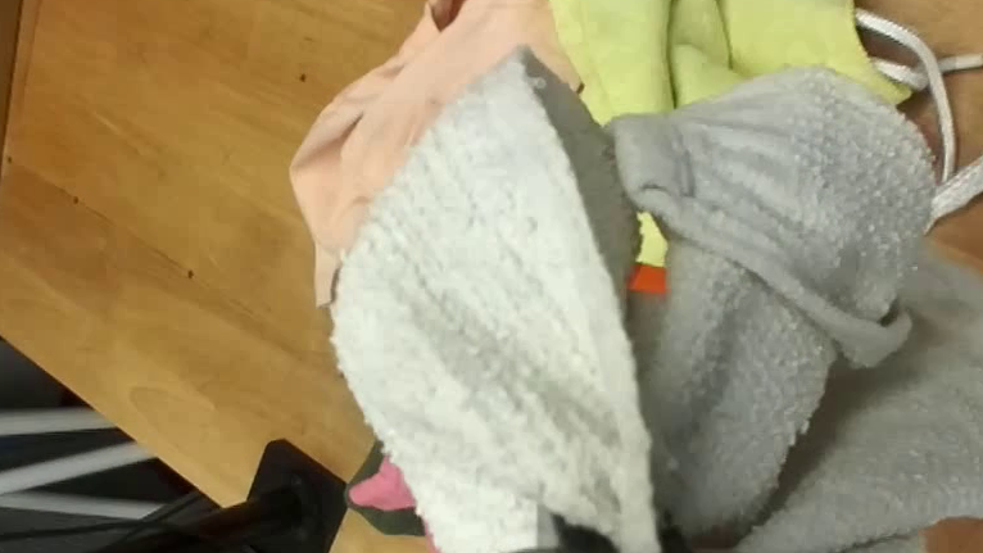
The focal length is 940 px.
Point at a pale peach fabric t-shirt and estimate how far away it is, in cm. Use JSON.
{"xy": [484, 21], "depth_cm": 49.9}
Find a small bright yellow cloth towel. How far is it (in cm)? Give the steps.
Pixel: (689, 14)
Edges: (559, 32), (853, 11)
Span in the image = sqrt((853 - 559)^2 + (32 - 11)^2) = 295 px
True span ≈ 13.4 cm
Depth = focal length * true span / span in the image = 940 * 13.4 / 295 = 42.7 cm
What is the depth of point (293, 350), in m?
0.665
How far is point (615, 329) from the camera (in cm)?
15.1
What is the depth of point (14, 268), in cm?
80.6
